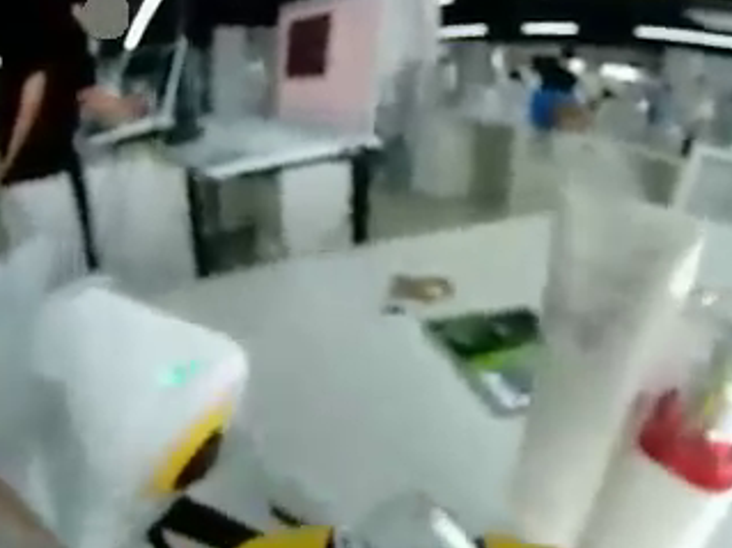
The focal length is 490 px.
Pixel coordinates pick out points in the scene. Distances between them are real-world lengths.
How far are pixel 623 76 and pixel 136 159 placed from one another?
3521mm

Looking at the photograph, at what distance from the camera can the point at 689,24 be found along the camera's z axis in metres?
2.85

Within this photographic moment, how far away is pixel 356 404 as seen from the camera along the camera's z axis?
0.34 meters

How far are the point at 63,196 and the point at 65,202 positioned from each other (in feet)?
0.09

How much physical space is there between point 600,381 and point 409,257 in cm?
48.5

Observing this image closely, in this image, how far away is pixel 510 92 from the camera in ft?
10.06

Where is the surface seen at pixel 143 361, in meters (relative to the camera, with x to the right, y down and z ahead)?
(-0.052, 0.019, 0.104)

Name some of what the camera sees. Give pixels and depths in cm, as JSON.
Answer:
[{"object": "green sachet", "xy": [489, 335], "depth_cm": 43.1}, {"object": "red collar", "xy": [684, 475], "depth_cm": 11.1}, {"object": "person", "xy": [53, 115], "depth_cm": 126.8}, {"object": "tall white tube", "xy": [604, 345], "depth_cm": 14.5}]

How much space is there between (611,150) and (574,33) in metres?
1.77

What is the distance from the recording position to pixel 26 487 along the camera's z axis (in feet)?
0.29

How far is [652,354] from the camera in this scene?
13.0 cm

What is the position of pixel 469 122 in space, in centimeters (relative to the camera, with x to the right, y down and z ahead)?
(76.7, -116.3, 354.1)

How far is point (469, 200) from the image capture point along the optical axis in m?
3.77

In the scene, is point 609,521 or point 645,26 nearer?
point 609,521

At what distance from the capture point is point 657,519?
0.390 ft

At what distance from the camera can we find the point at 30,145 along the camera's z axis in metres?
1.27

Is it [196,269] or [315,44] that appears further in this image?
[196,269]

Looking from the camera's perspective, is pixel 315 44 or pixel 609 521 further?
pixel 315 44
